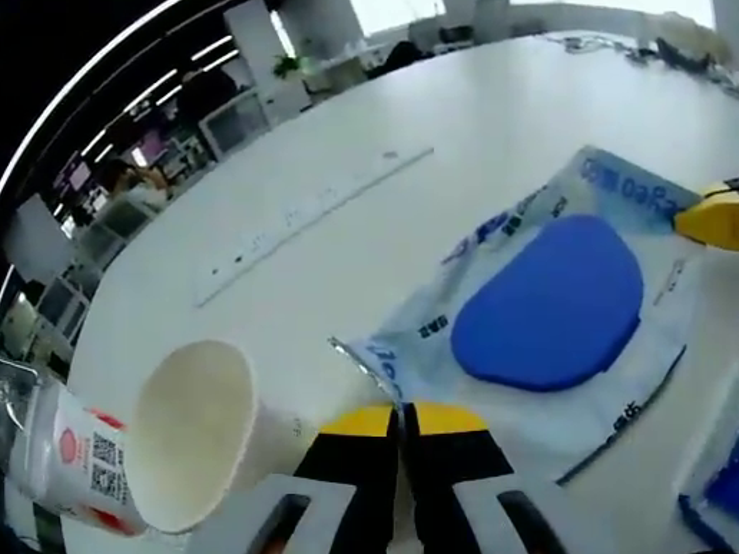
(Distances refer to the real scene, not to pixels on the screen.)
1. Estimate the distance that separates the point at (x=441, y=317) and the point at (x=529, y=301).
45 millimetres
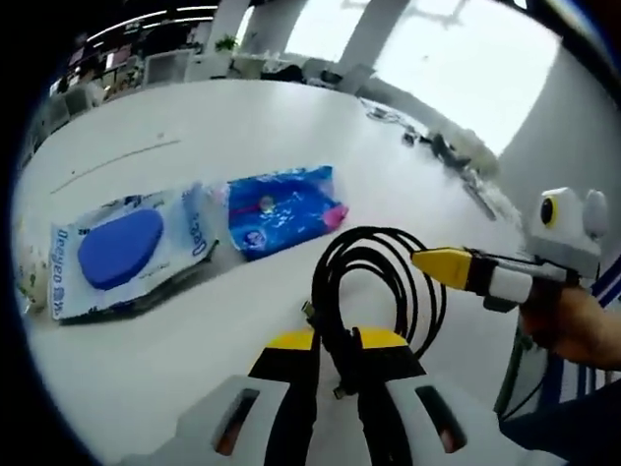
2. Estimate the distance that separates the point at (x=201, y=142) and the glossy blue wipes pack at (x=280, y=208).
205 millimetres
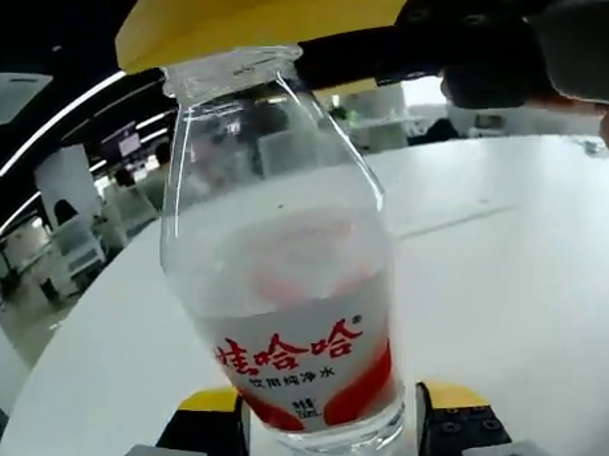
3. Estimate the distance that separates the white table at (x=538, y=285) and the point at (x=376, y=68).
212 millimetres
